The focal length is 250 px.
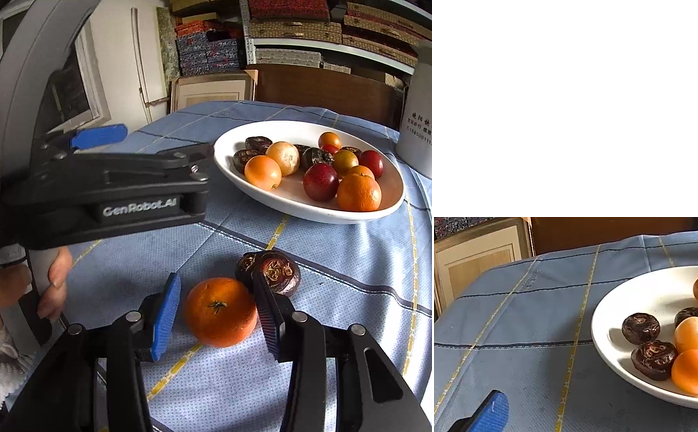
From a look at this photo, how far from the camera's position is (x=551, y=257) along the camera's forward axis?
61.6 centimetres

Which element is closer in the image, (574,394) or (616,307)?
(574,394)

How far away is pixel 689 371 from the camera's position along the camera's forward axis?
174 mm

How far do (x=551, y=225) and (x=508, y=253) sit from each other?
0.248 meters

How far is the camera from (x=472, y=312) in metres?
0.448

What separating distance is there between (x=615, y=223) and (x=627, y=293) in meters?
0.924

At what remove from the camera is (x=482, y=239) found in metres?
1.183

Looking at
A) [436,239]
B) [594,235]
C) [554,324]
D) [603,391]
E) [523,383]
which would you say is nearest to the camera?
[603,391]

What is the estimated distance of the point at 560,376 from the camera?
0.860ft

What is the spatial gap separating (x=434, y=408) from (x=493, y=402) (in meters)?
0.214

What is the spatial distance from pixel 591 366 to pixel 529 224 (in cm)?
103.5

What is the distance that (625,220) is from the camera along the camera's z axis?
3.609 feet

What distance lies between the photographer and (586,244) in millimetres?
1180

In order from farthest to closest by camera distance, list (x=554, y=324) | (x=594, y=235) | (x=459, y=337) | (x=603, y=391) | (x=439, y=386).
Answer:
(x=594, y=235)
(x=459, y=337)
(x=554, y=324)
(x=439, y=386)
(x=603, y=391)

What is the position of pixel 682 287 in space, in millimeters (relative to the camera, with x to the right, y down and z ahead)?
(164, -53, 327)

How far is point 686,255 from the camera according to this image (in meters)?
0.461

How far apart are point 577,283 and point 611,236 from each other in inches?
31.60

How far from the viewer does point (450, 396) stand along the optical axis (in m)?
0.273

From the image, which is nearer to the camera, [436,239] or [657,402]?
[657,402]

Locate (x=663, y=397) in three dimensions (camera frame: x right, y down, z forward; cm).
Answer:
(6.7, 5.2, 16.0)

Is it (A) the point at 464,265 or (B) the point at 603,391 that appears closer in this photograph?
(B) the point at 603,391

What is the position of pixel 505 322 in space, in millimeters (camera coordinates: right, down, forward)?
(-96, -3, 390)

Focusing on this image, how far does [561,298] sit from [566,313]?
5.6cm
